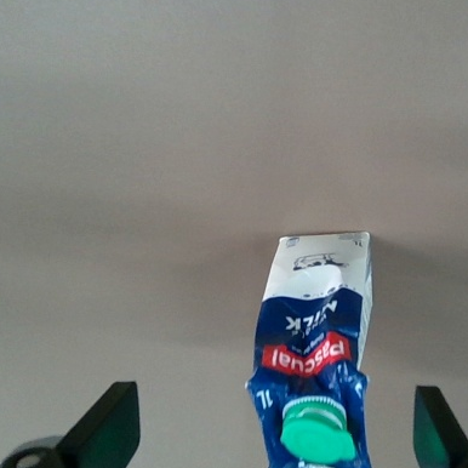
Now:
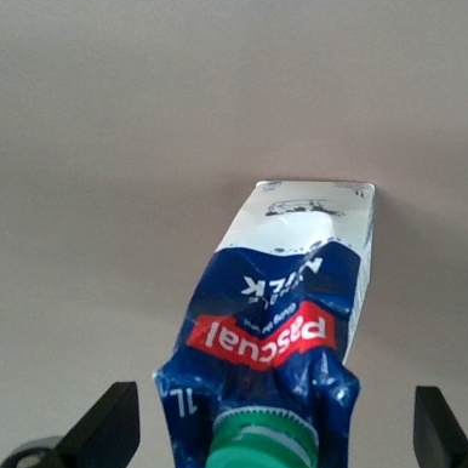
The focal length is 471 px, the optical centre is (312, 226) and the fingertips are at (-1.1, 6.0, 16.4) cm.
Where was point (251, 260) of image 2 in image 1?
[289, 304]
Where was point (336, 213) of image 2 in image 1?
[343, 265]
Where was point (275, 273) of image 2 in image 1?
[306, 312]
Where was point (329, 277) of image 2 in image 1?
[343, 313]
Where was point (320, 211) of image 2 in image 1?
[331, 264]
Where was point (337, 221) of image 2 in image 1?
[344, 271]
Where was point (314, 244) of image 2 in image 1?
[330, 290]
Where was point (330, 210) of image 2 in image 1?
[338, 262]
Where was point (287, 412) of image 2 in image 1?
[326, 399]
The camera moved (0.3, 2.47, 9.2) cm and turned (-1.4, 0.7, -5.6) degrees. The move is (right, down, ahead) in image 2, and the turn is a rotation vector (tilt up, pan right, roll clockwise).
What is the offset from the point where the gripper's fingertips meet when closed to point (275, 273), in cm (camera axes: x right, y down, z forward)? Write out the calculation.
Match in image 1: (306, 312)
Lens distortion: small
Without the rotation = (306, 312) rotated by (1.4, -0.7, 5.6) degrees = (293, 299)
Parallax in y = 299 - 273 = 26 px
Pixels from centre = 299 - 226 = 73 px
Depth = (focal length × move down - pixels from centre × move ahead) / parallax = (471 × 2.47 - 73 × 9.2) / 26 = (1163.37 - 671.6) / 26 = 491.77 / 26 = 18.9 cm
Right of the camera = (x - centre x) × depth / focal length = (275 - 312) × 18.9 / 471 = -1.5 cm
Down from the camera = (y - centre y) × depth / focal length = (273 - 226) × 18.9 / 471 = 1.9 cm
From the fingertips = (right, down, depth) - fingertips = (-1.5, 1.9, 18.9) - (-1.1, 6.0, 16.4) = (-0.4, -4.1, 2.5) cm
Between the fingers? no
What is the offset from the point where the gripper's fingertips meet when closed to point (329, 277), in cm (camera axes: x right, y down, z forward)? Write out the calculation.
Match in image 1: (343, 313)
Lens distortion: small
Without the rotation = (343, 313) rotated by (1.4, -0.7, 5.6) degrees = (329, 303)
Parallax in y = 303 - 277 = 26 px
Pixels from centre = 303 - 226 = 77 px
Depth = (focal length × move down - pixels from centre × move ahead) / parallax = (471 × 2.47 - 77 × 9.2) / 26 = (1163.37 - 708.4) / 26 = 454.97 / 26 = 17.5 cm
Right of the camera = (x - centre x) × depth / focal length = (329 - 312) × 17.5 / 471 = 0.6 cm
Down from the camera = (y - centre y) × depth / focal length = (277 - 226) × 17.5 / 471 = 1.9 cm
From the fingertips = (right, down, depth) - fingertips = (0.6, 1.9, 17.5) - (-1.1, 6.0, 16.4) = (1.7, -4.1, 1.1) cm
Between the fingers? no
